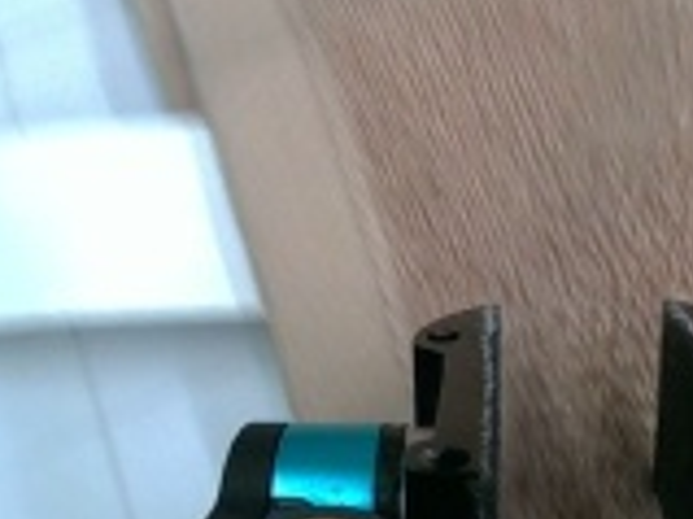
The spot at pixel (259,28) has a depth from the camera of 16.8 centimeters.
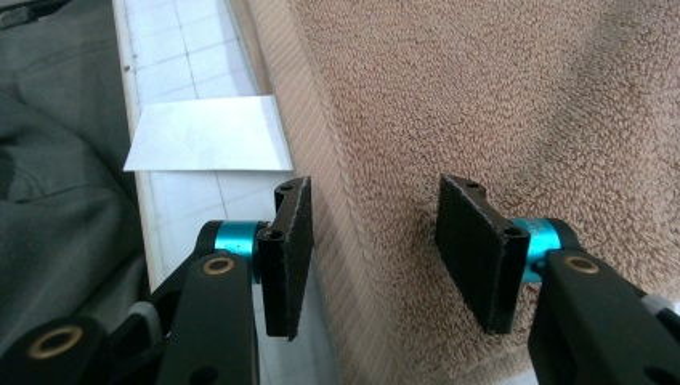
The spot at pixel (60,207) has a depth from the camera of 21.4 centimeters.
